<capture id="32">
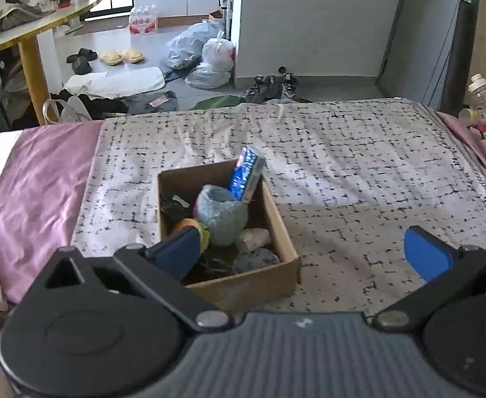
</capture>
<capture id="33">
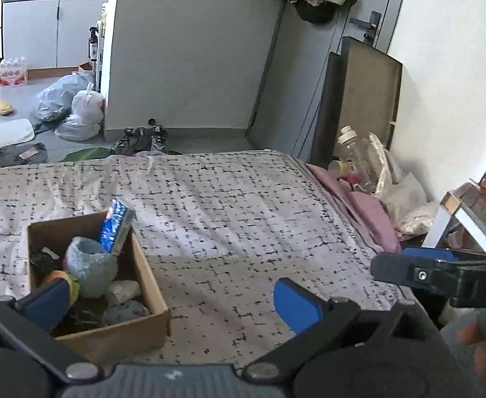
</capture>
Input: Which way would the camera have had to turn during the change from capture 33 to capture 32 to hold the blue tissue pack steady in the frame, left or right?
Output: right
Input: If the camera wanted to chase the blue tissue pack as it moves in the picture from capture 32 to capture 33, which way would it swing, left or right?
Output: left
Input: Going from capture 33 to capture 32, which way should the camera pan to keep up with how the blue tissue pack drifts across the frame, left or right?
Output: right
